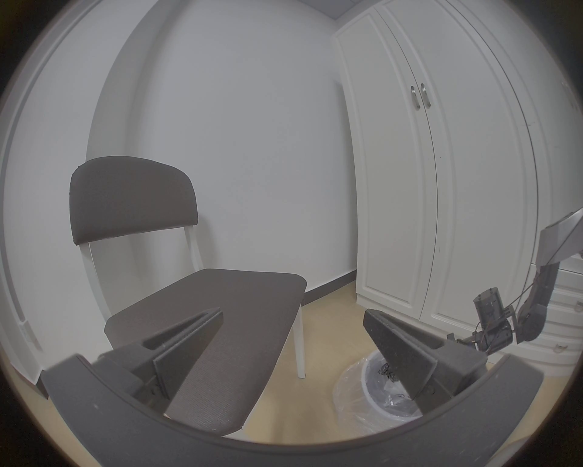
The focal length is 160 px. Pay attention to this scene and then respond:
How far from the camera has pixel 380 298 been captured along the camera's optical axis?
72.5cm

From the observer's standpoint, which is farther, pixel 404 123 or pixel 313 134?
pixel 313 134

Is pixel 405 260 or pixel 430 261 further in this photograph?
pixel 405 260

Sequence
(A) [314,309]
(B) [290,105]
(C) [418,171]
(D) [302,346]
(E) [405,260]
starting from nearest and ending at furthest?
(D) [302,346]
(C) [418,171]
(E) [405,260]
(B) [290,105]
(A) [314,309]

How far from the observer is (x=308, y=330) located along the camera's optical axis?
72.4 centimetres

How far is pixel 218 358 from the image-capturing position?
0.16 metres

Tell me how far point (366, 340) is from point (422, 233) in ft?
1.76

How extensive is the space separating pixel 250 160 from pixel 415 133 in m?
0.73

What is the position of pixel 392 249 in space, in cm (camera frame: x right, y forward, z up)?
(47.2, 65.0, -7.6)

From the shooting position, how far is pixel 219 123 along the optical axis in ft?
1.88

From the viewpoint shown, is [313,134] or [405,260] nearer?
[405,260]

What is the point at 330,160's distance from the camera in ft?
2.98

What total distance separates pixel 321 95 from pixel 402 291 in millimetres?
1237

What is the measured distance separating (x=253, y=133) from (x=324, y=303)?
3.432ft

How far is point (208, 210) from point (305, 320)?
0.75 m

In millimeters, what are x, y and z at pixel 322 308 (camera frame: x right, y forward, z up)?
(190, 896, -465)

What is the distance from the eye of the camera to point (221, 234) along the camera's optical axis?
654 mm

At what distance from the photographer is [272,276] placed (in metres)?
0.41

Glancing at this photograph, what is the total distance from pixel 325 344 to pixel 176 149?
3.518 feet

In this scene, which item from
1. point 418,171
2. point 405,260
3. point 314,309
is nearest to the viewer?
point 418,171

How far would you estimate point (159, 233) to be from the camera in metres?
0.51

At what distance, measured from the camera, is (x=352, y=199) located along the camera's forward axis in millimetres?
1043

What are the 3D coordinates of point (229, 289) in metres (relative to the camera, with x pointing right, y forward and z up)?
(-0.148, 0.346, -0.134)
